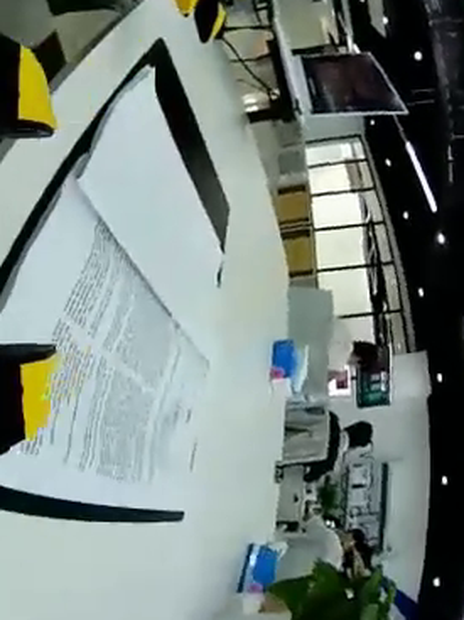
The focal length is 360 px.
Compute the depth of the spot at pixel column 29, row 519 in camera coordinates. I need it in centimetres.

About 15.7cm from the camera.

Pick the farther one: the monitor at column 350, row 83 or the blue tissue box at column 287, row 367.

I think the blue tissue box.

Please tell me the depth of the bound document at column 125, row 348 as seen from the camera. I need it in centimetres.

Its depth is about 26.3cm.

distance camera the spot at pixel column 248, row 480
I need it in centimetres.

About 67.4cm from the camera.

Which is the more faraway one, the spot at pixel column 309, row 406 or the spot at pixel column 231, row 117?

That's the spot at pixel column 309, row 406.

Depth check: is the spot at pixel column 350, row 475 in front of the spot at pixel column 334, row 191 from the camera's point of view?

Yes.

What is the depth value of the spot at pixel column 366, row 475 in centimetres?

Its depth is about 442.3cm.

